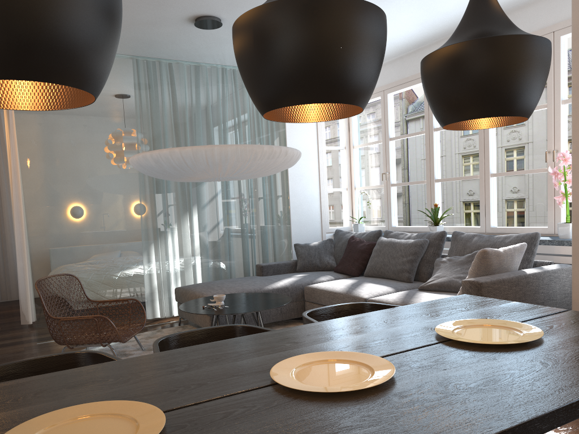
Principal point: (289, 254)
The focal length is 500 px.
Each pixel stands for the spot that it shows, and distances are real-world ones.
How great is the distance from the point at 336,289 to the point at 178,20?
2.67 metres

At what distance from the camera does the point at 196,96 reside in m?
5.42

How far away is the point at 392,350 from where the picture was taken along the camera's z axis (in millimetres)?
1641

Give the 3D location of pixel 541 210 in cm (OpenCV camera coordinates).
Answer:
(2876, -502, 5695)

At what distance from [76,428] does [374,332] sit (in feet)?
3.59

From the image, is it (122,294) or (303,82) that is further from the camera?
(122,294)

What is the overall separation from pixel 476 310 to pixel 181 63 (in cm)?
436

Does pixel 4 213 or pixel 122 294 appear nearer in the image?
pixel 122 294

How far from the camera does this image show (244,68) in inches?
50.2

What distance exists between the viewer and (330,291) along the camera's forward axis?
4.50 metres

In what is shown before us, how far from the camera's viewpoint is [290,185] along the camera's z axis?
19.9ft

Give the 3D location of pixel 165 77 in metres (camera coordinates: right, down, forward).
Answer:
(-1.30, -1.86, 5.25)

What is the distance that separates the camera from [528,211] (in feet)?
191

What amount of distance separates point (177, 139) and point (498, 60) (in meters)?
4.31

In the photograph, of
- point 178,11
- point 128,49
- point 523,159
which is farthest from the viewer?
point 523,159

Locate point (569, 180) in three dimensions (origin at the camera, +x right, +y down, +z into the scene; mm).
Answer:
(2159, -571, 3853)

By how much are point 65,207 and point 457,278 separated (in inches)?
144

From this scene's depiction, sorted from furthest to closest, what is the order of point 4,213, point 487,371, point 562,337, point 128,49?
point 4,213 → point 128,49 → point 562,337 → point 487,371

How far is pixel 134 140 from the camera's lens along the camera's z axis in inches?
202

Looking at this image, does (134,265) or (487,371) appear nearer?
(487,371)

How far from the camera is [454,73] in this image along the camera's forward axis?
1561 millimetres

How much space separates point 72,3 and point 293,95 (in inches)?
20.5

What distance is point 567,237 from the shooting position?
391 cm
